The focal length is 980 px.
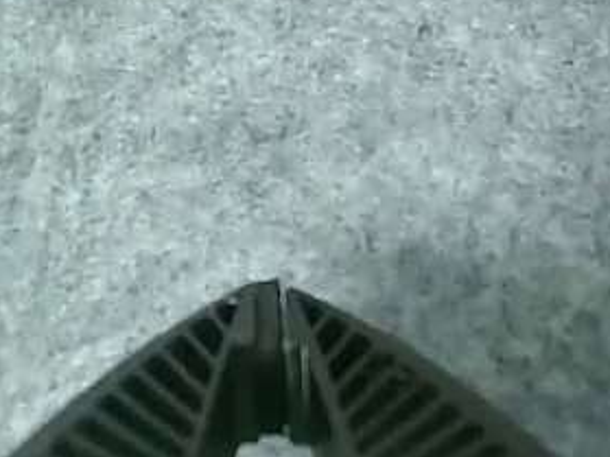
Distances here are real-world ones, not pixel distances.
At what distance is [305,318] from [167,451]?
27 mm

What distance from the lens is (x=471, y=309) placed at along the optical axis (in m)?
0.159

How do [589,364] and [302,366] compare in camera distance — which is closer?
[302,366]

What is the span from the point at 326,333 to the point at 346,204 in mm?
46

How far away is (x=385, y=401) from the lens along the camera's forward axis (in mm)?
109

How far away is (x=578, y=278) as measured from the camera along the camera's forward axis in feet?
0.519

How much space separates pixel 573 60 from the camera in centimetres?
16.7

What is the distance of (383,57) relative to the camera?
0.170 m

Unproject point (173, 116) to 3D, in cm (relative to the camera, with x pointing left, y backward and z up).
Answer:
(2.3, -17.2, 1.9)

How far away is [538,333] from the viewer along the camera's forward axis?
0.157 meters

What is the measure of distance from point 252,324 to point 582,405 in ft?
0.200

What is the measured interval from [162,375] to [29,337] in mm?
57

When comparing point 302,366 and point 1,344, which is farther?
point 1,344

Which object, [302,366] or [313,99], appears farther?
[313,99]

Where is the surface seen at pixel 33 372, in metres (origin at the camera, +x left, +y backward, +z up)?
(0.044, -0.164, -0.023)

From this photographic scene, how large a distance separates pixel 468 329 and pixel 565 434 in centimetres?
2.1

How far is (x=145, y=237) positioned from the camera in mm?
167

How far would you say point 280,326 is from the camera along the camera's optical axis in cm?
12.4

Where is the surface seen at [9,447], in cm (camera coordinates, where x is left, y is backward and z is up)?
(4.7, -16.2, -3.4)

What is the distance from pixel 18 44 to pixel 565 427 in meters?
0.114

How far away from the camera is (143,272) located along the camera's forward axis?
0.544ft
